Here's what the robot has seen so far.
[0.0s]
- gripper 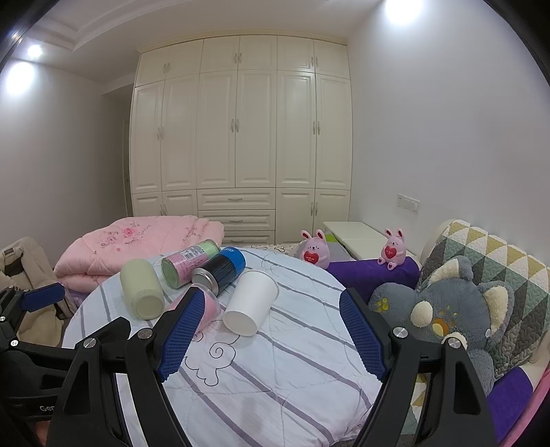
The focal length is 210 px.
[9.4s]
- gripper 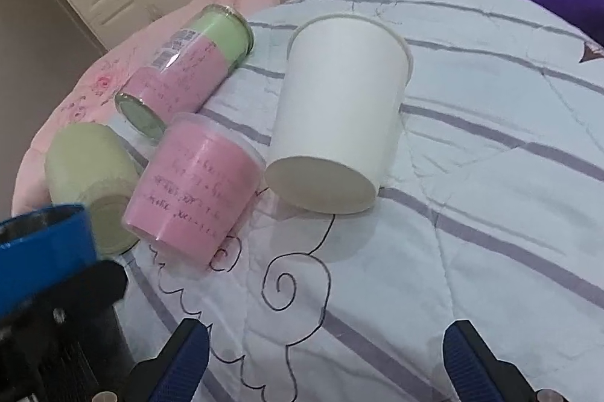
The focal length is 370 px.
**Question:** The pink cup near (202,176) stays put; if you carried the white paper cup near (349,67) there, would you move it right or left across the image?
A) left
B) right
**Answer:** A

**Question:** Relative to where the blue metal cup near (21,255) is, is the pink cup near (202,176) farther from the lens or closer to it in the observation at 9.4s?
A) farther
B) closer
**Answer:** A

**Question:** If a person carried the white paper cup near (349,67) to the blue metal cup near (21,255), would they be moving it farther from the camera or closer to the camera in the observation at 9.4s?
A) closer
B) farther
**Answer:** A

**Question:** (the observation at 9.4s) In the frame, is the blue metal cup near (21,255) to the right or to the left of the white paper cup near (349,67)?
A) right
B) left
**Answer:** B

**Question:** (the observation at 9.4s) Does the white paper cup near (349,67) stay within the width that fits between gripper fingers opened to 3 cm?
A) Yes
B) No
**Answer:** B

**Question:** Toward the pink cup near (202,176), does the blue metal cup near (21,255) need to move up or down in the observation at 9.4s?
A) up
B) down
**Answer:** A

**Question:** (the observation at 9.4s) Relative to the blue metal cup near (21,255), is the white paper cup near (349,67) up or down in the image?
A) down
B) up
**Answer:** B

